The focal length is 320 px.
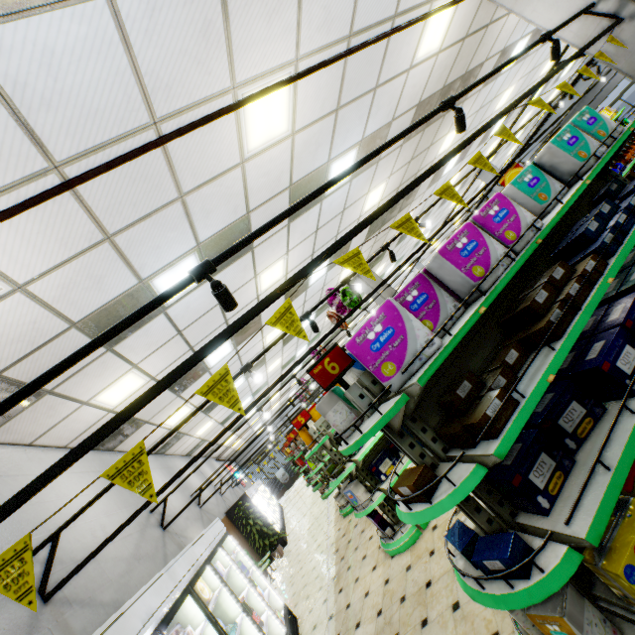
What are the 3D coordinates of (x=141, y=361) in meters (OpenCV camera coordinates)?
(-3.02, 0.76, 5.44)

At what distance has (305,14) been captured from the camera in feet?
10.4

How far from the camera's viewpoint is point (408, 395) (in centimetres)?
217

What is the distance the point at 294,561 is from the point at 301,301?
7.39m

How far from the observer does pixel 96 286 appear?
362cm

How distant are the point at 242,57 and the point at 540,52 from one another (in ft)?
40.2

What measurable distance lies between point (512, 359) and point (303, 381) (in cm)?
1157

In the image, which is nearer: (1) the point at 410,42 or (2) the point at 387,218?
(1) the point at 410,42

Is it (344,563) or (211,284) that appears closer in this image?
(211,284)

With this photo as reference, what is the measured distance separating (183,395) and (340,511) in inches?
201

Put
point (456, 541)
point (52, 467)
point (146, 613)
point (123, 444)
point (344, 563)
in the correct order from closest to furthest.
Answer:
point (52, 467) → point (456, 541) → point (146, 613) → point (344, 563) → point (123, 444)

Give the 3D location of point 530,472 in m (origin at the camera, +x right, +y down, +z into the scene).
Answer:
(1.42, 1.04, 2.12)

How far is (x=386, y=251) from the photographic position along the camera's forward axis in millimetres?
14094

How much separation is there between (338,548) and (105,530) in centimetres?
457

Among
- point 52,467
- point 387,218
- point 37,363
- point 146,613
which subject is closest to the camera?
point 52,467

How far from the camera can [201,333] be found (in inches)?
252

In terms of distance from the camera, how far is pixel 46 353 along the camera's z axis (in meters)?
3.76

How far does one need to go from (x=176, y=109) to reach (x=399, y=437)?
341 centimetres

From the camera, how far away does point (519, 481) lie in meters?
2.09

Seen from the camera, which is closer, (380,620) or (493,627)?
(493,627)

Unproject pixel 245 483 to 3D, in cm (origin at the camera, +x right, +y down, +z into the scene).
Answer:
(-498, 1150, 2197)

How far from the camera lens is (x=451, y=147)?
10305mm

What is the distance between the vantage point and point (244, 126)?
359cm
